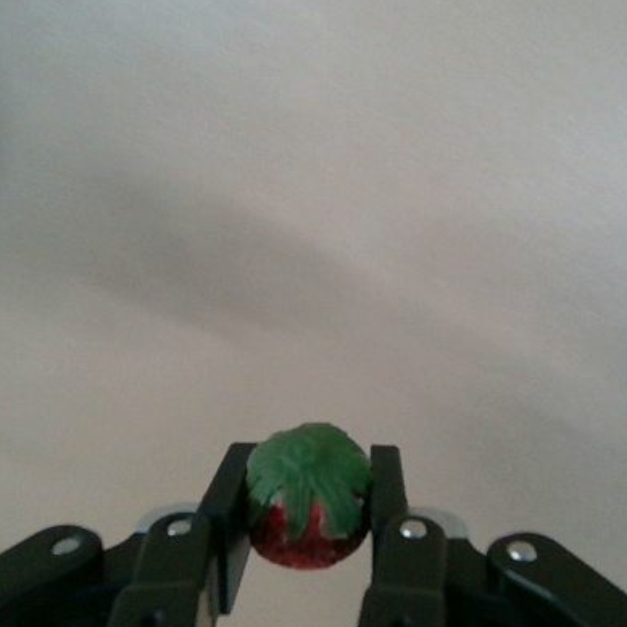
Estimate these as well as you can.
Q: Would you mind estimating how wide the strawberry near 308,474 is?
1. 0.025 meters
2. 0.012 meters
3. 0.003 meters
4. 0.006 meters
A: 1.
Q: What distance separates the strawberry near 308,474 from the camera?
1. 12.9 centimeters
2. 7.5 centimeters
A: 1.
